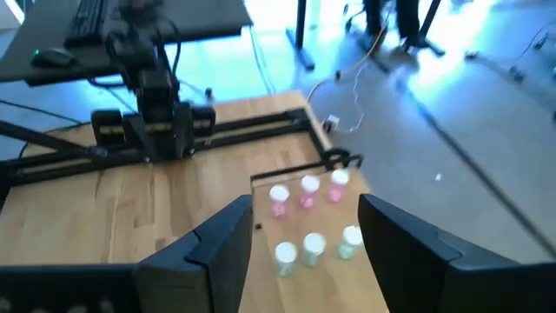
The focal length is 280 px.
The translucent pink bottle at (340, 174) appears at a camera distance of 43.9 cm.
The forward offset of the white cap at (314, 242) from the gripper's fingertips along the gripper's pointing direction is 20.8 cm.
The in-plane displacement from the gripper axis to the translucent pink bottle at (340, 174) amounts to 7.8 cm to the right and 12.4 cm down.
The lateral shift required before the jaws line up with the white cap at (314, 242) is 2.8 cm to the right.
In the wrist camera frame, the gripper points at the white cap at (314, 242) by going down.
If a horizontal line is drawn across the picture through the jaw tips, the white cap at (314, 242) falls below it.
